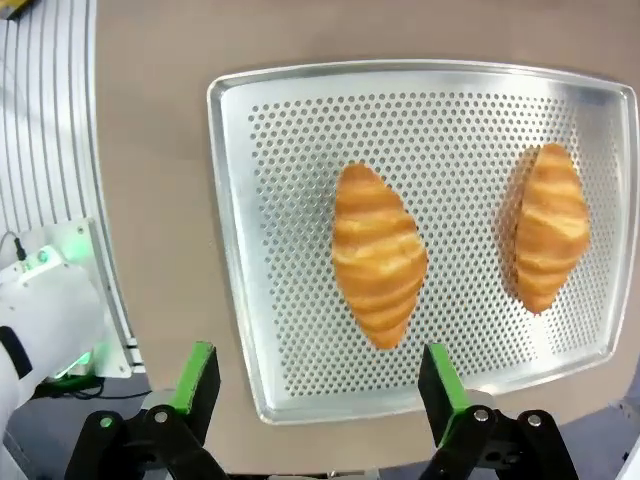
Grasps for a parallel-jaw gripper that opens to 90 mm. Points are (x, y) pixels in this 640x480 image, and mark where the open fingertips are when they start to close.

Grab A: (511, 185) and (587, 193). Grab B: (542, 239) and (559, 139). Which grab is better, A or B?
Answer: A

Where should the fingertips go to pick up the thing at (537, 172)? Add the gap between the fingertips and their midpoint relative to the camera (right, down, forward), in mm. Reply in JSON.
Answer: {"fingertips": [[509, 194], [587, 199]], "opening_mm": 88, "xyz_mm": [192, -42, 257]}

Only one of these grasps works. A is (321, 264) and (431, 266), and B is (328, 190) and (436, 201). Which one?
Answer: A

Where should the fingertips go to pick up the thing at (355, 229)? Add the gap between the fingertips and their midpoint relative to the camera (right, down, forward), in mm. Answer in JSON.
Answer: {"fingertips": [[318, 261], [434, 260]], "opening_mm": 90, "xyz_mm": [43, 10, 272]}

